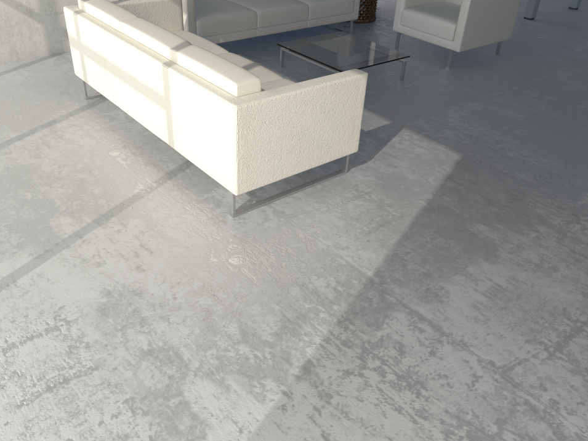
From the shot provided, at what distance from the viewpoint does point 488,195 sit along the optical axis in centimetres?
294

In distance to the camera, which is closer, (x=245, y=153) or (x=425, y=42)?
(x=245, y=153)

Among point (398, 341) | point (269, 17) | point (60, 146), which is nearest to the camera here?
point (398, 341)

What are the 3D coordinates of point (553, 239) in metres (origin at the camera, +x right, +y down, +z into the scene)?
(1.25, 0.09, 2.62)

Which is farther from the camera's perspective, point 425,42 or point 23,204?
point 425,42

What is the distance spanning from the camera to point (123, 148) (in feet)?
10.4

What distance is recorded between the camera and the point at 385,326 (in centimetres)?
208

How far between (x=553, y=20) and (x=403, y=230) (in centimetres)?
510

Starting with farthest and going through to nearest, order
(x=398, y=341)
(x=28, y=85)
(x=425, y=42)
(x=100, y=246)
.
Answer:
(x=425, y=42) → (x=28, y=85) → (x=100, y=246) → (x=398, y=341)

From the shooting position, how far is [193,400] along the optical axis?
176cm

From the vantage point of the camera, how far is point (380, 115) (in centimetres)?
376

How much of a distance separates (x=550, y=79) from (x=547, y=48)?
39.3 inches

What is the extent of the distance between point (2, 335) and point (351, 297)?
1299 millimetres

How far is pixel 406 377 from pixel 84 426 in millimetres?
1048

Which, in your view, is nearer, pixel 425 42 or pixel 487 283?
pixel 487 283

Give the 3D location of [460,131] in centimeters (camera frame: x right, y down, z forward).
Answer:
(110, -59, 361)

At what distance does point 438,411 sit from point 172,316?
39.7 inches

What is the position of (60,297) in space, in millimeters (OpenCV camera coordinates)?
(-905, 297, 2126)

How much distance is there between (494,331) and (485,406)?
0.37m

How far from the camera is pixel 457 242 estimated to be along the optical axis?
2.56 metres

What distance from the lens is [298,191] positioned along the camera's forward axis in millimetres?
2861

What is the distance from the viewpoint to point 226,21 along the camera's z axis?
433cm

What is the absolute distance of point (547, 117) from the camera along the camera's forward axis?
3.88m
